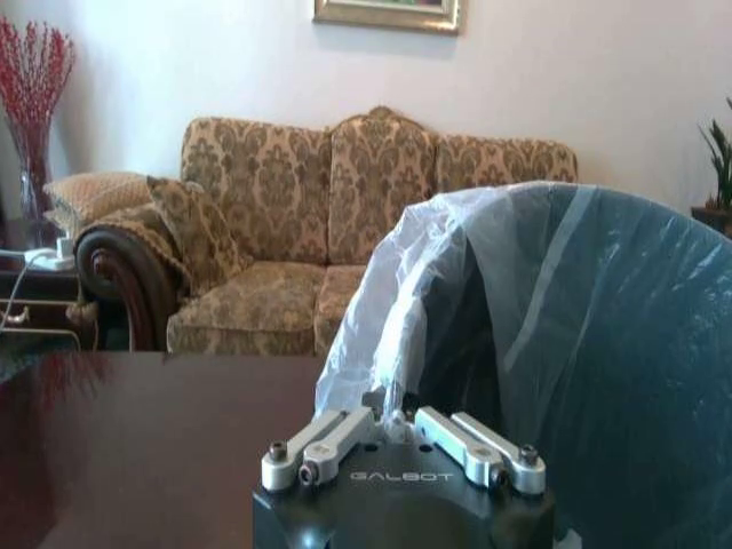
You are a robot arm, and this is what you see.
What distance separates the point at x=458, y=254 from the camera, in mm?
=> 229 mm from the camera.
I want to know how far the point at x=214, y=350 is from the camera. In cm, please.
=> That's 133.3 cm.
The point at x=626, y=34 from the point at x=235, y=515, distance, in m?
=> About 2.628 m apart.
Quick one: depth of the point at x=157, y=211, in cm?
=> About 144.4 cm.
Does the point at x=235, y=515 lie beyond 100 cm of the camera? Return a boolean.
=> false
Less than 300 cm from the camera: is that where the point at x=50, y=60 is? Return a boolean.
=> true
